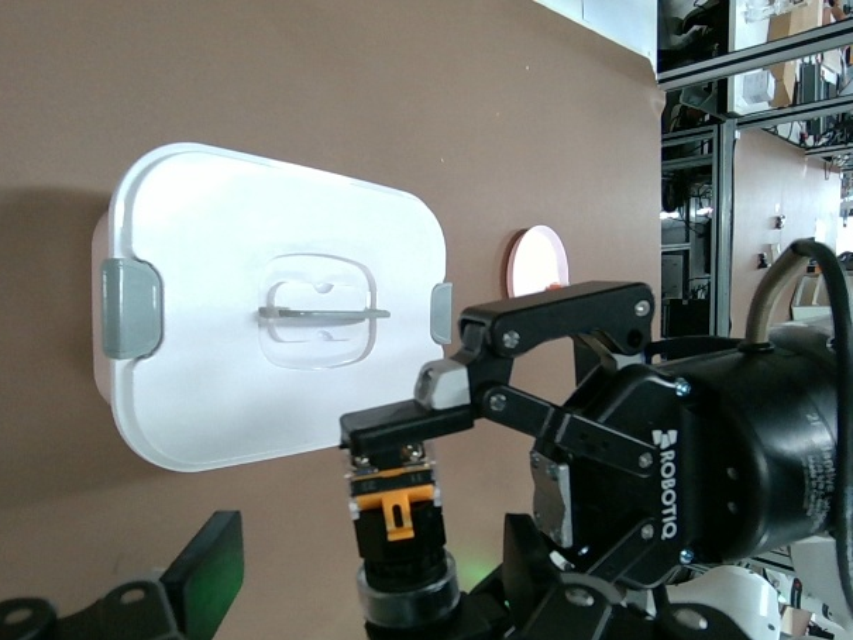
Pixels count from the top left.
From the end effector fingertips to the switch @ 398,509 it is 0.7 inches.
